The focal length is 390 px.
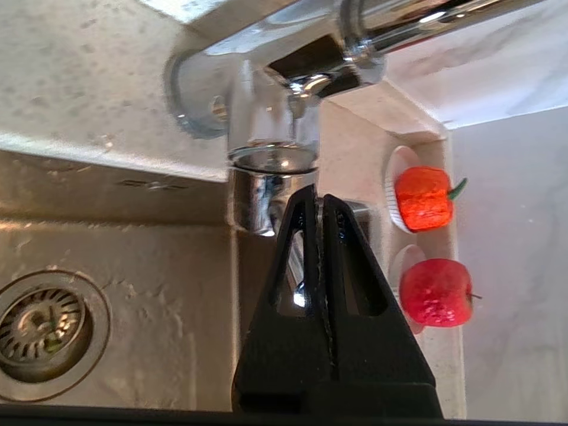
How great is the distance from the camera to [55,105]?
0.541ft

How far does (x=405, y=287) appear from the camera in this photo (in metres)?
0.429

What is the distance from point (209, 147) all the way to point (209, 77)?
0.044 metres

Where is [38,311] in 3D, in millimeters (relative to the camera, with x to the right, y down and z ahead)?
(-212, 85, 325)

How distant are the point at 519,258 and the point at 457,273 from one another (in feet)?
0.296

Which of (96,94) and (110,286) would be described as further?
(110,286)

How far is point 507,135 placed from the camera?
45.3 centimetres

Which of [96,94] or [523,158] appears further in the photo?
[523,158]

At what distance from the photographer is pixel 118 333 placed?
380mm

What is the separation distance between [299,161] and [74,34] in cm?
12.0

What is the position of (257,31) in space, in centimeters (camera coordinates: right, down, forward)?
(-1.3, -8.8, 18.6)

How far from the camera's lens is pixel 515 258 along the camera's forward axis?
0.441m

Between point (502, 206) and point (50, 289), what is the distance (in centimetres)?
48.4

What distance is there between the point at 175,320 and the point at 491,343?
0.370 metres

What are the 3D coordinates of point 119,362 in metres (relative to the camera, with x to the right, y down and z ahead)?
(-0.165, 0.151, 0.380)

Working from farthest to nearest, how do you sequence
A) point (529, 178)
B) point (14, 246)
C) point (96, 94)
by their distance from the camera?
point (529, 178) > point (14, 246) > point (96, 94)

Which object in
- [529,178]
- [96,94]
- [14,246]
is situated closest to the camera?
[96,94]

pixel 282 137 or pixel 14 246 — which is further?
pixel 14 246

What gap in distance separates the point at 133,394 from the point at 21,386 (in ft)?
0.359

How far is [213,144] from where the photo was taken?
239mm

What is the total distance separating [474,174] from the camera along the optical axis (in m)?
0.475

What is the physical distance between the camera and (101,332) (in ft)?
1.206

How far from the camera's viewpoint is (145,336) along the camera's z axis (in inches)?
15.90
